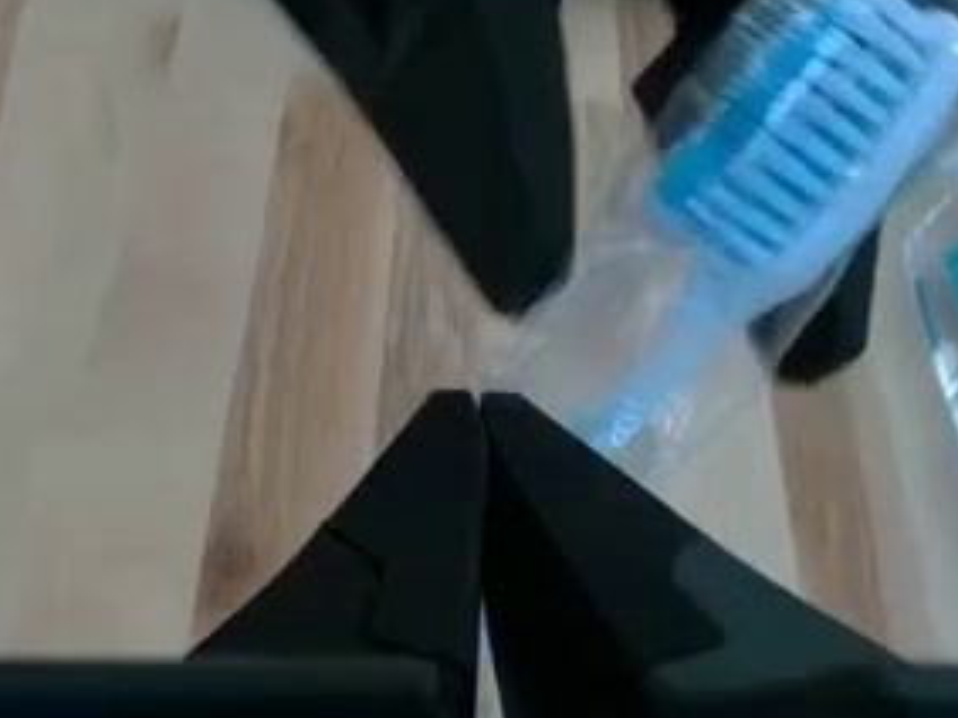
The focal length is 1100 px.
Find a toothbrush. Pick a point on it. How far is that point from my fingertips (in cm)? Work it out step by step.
Where the fingertips would meet: at (480, 434), depth ≈ 10.9 cm
Toothbrush: at (783, 174), depth ≈ 13.6 cm
Ahead = object depth − fingertip depth = 13.6 − 10.9 = 2.7 cm
Right of the fingertips ≈ 4.0 cm
Down from the fingertips ≈ -2.8 cm
Distance = √(ahead² + right² + down²) = √(2.7² + 4.0² + (-2.8)²) = 5.6 cm
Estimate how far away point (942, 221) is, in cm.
43.6
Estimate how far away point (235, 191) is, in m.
0.370
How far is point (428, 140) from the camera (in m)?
0.123
